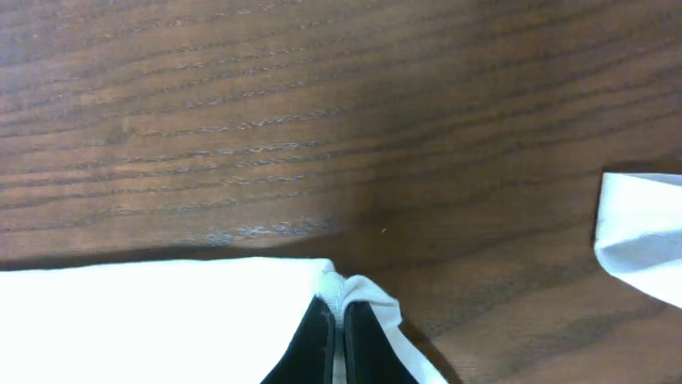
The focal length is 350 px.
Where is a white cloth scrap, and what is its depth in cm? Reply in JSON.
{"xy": [639, 230], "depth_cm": 10.4}
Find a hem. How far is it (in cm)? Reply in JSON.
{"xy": [192, 319], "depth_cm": 12.7}
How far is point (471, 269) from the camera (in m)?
0.117
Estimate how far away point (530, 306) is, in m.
0.114
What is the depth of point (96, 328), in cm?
13.1
